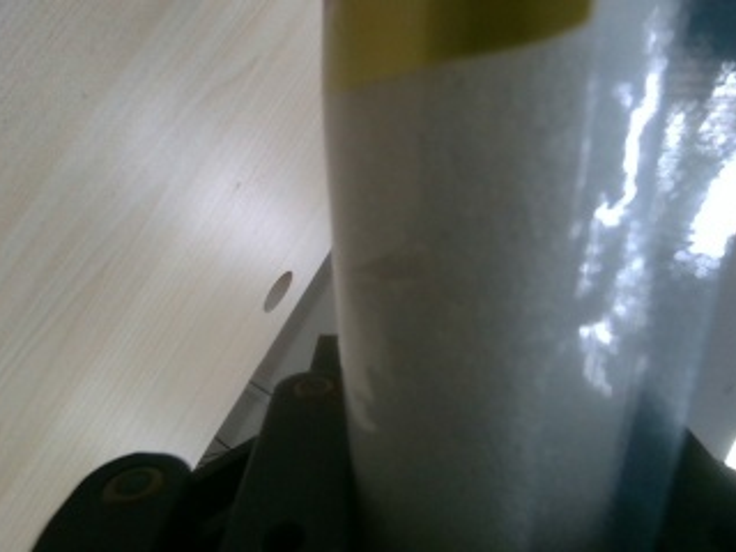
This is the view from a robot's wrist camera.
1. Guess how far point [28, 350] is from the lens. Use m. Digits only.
0.248
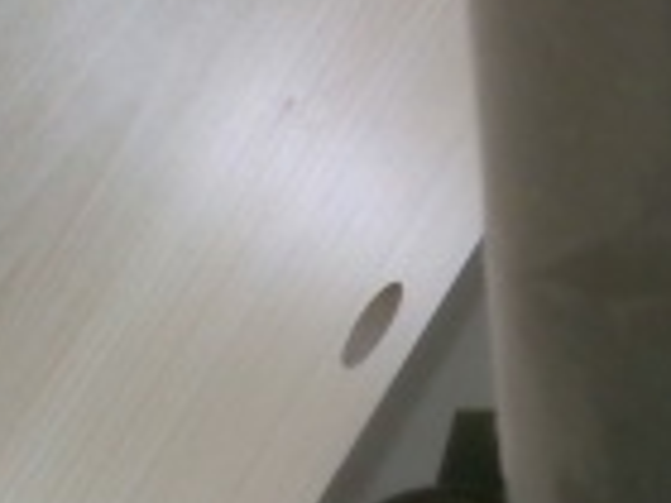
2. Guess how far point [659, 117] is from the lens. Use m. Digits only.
0.051
